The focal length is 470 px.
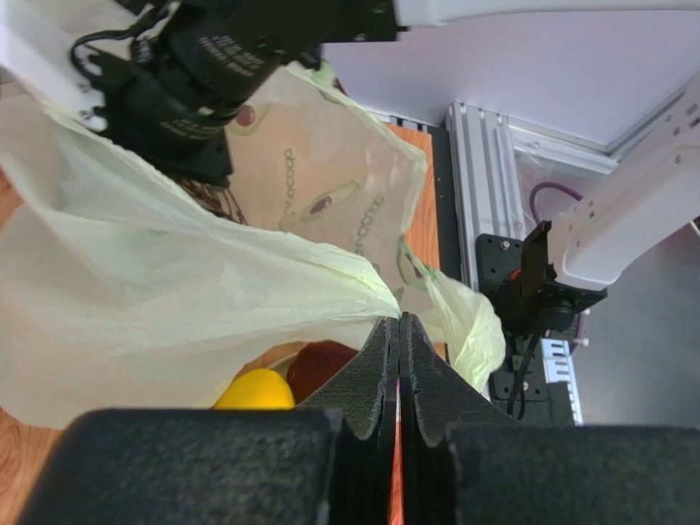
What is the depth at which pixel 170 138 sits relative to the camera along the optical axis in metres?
0.295

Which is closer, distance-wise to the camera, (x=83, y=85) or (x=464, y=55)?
(x=83, y=85)

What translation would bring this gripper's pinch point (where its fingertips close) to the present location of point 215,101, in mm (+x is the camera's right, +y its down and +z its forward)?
(-90, -111, 127)

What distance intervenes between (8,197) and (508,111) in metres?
0.606

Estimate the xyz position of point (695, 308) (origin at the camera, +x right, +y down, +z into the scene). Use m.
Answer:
(0.503, 0.068, 0.635)

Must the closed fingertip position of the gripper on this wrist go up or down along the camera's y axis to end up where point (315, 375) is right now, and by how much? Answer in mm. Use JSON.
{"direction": "down", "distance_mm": 71}

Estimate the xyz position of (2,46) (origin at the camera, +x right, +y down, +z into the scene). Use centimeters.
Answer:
(-16.3, -10.2, 24.3)

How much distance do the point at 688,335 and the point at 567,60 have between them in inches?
16.28

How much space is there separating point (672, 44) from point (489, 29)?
0.244m

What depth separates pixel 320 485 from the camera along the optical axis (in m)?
0.033

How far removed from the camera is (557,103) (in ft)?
2.175

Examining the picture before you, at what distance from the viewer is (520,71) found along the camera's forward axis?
61.9 centimetres

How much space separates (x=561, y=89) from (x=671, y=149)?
1.364 feet

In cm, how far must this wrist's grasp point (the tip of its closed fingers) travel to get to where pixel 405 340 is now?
2.8

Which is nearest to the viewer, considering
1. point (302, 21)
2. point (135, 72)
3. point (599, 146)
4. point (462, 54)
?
point (302, 21)

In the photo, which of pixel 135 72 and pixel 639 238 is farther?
pixel 639 238

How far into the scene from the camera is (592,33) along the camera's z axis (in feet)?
1.840

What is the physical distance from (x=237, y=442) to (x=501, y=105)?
0.720 meters

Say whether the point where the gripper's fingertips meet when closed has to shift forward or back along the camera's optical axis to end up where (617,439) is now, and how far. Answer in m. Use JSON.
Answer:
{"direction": "back", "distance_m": 0.117}

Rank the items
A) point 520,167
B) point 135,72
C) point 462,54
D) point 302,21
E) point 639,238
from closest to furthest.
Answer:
point 302,21
point 135,72
point 639,238
point 462,54
point 520,167

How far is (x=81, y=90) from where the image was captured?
277mm

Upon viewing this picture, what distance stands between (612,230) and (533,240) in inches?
4.18

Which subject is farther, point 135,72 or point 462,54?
point 462,54

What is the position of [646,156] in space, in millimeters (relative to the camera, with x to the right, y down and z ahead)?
(200, -72, 299)

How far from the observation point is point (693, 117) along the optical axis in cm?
26.1

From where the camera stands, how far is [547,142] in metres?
0.689

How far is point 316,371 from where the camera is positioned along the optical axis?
1.272 ft
